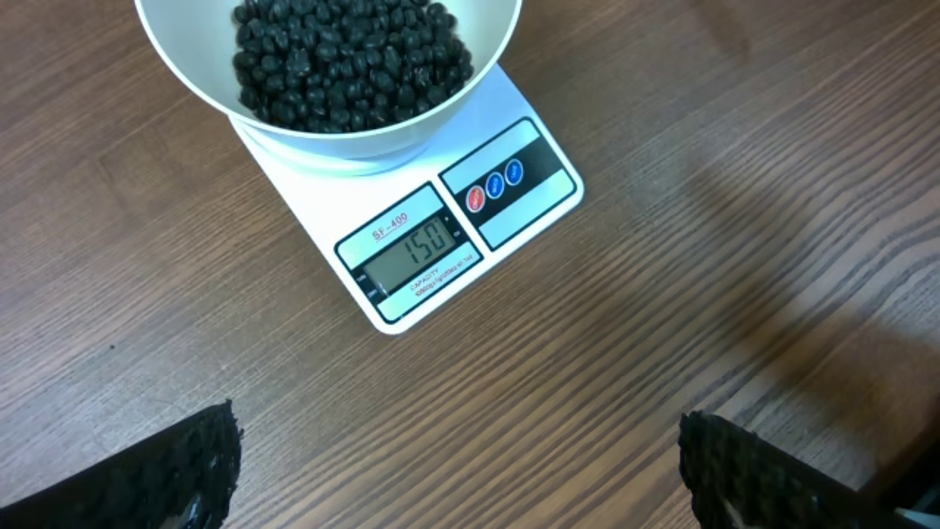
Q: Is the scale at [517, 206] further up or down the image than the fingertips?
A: Up.
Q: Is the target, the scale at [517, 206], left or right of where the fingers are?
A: Right.
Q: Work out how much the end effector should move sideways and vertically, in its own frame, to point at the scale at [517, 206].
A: Right: 2.8 centimetres and down: 2.1 centimetres.
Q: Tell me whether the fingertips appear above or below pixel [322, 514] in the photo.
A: Above.
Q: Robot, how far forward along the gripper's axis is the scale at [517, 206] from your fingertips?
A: 19.9 centimetres.
